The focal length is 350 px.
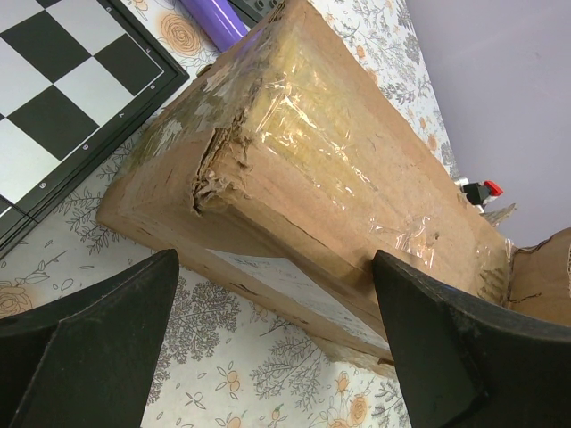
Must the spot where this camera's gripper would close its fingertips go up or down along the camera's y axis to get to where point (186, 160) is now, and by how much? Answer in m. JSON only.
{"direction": "up", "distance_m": 0.038}

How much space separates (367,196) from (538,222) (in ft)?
2.13

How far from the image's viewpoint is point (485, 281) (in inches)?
8.55

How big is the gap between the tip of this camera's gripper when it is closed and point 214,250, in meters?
0.04

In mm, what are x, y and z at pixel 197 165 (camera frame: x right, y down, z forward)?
(-26, -16, 111)

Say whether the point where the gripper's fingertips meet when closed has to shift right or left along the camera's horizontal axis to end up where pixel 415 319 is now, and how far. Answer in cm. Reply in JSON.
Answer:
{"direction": "right", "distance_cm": 4.2}

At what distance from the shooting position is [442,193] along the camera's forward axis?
19.6 cm

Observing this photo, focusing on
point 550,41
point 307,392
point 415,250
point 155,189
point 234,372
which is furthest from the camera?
point 550,41

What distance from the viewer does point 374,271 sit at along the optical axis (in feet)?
0.49

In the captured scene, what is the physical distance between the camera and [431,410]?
93mm

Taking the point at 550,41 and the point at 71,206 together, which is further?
the point at 550,41

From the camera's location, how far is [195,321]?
0.27 meters

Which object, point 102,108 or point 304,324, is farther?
point 304,324

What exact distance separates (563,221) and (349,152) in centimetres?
65.8

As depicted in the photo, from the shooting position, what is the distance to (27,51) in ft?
0.69

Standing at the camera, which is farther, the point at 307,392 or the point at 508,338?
the point at 307,392

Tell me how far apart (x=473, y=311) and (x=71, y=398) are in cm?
9.3

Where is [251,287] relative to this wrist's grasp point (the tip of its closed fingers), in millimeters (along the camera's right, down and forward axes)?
(-17, 29, 83)

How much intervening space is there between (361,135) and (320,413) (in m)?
0.29

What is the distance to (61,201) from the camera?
210 millimetres

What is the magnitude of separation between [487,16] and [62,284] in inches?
28.89

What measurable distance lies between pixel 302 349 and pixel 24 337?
0.30 meters

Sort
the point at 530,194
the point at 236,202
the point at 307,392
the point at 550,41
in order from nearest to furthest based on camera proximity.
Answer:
the point at 236,202, the point at 307,392, the point at 550,41, the point at 530,194

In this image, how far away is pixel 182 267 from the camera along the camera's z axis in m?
0.27

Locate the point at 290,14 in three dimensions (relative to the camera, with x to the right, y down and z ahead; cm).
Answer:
(0.5, -7.8, 13.3)

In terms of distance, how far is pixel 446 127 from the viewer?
68.5 centimetres

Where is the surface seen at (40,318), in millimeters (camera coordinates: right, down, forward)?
(-52, 22, 76)
